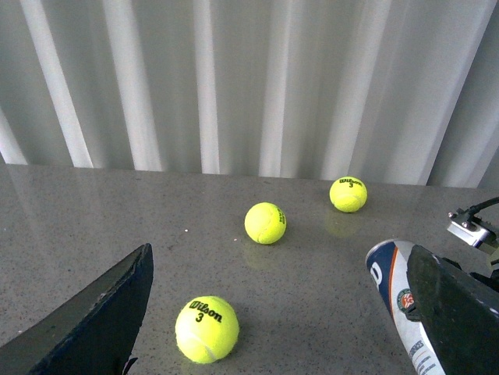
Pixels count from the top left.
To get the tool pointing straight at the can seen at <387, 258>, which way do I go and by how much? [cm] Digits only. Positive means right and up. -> (15.0, -17.5)
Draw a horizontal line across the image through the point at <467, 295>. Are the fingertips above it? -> yes
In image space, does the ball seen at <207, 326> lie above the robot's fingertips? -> no
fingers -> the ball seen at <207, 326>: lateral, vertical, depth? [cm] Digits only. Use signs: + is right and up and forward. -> (-5.1, -20.4, 12.6)
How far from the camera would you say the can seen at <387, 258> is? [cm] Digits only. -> 35.6
